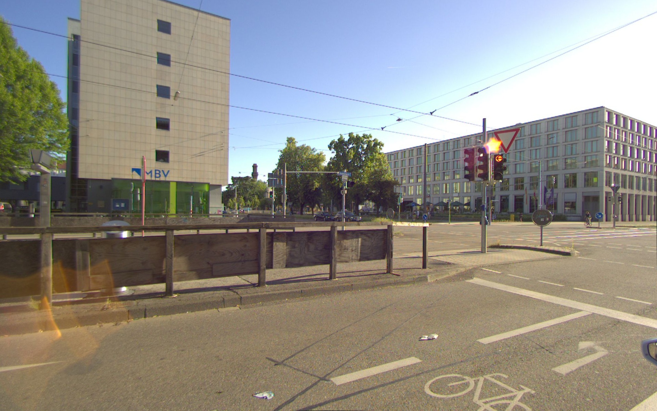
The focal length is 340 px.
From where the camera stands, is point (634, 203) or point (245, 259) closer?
point (245, 259)

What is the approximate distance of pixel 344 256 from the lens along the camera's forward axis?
6.63m

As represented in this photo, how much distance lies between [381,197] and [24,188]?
59279 mm

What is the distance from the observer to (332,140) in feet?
219

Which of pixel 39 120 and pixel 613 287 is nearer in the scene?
pixel 613 287

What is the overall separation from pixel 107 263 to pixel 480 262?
27.5 feet

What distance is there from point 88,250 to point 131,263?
1.78 feet

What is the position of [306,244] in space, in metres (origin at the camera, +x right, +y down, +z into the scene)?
(-0.46, 0.65, 6.26)

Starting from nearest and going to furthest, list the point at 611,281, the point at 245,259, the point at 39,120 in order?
the point at 245,259, the point at 611,281, the point at 39,120

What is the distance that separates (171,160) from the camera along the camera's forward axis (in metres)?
36.2

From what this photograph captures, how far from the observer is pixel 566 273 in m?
7.98

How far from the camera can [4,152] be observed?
76.5ft

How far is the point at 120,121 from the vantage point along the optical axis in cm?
3382

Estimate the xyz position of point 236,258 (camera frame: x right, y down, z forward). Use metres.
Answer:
(-1.56, 0.80, 5.56)

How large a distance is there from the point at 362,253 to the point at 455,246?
734cm

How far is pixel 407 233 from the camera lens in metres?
19.5

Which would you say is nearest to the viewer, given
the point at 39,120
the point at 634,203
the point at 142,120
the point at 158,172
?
the point at 39,120

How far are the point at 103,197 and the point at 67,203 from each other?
47.0 feet

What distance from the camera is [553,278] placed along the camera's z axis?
729 centimetres

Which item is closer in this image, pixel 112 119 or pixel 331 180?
pixel 112 119

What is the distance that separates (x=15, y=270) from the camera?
418cm

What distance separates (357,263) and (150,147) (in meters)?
34.1

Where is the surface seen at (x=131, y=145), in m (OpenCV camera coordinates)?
(-20.33, -6.16, 34.30)
